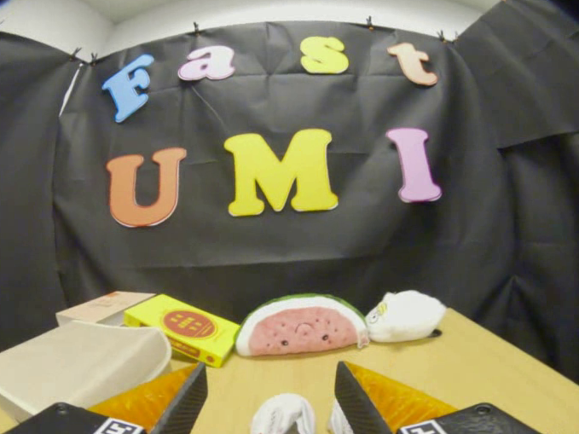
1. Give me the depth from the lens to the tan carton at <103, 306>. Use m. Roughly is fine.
0.60 meters
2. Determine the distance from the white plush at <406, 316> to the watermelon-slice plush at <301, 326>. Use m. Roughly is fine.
0.23 meters
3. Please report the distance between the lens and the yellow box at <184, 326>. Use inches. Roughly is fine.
23 inches
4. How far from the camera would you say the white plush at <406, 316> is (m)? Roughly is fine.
0.54 meters
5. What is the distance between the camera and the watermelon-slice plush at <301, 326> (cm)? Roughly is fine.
55 centimeters
